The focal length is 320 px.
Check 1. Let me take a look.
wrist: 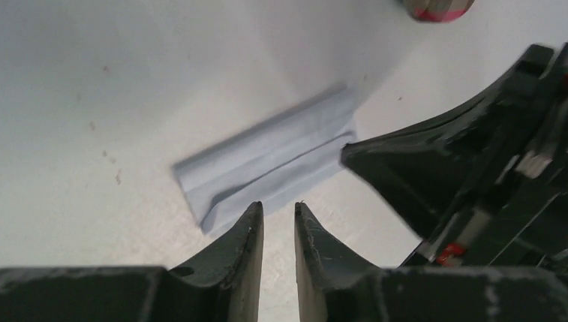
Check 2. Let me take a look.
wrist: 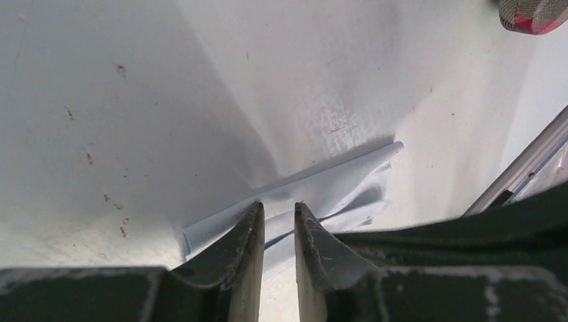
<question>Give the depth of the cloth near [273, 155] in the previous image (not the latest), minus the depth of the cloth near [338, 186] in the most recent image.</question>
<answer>4.3 cm.</answer>
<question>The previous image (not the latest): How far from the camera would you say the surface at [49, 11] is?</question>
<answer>13.8 cm.</answer>
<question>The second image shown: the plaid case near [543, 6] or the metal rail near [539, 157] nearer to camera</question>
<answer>The plaid case.</answer>
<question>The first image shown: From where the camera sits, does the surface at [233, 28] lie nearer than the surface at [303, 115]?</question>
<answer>Yes.</answer>
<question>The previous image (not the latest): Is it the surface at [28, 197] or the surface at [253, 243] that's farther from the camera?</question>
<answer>The surface at [28, 197].</answer>
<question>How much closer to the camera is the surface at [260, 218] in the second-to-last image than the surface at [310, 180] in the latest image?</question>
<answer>4.3 cm.</answer>
